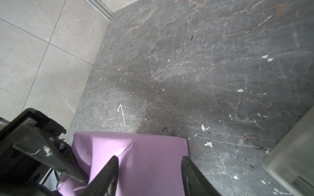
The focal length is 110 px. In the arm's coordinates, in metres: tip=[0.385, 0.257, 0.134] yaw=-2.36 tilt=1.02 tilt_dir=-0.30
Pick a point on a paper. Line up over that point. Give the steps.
Paper: pixel (149, 149)
Where the gripper would land: (174, 156)
Error right in the picture: about -0.010 m
Error up in the picture: about 0.008 m
Picture right, in the arm's axes = (cos(yaw), sin(yaw)) = (cos(-2.36), sin(-2.36)) = (-0.710, -0.704)
Picture up, in the arm's axes = (-sin(yaw), cos(yaw)) = (0.704, -0.710)
Move = error right * picture right + error up * picture up = -0.010 * (-0.710, -0.704) + 0.008 * (0.704, -0.710) = (0.013, 0.001) m
Goal = tip + move = (0.385, 0.257) + (0.013, 0.001) = (0.398, 0.258) m
Distance to move = sqrt(0.013^2 + 0.001^2) = 0.013 m
Lined up to begin with (within 0.02 m)? 0.013 < 0.02, so yes
